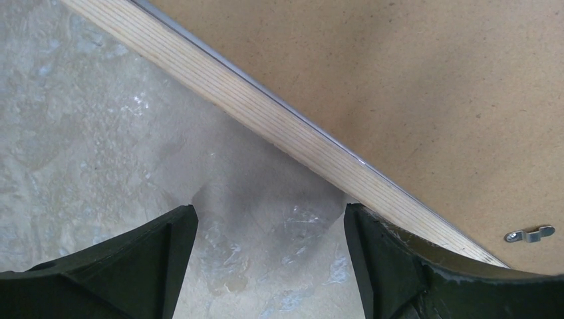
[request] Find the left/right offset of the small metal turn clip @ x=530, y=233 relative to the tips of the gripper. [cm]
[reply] Right by 15.0 centimeters.
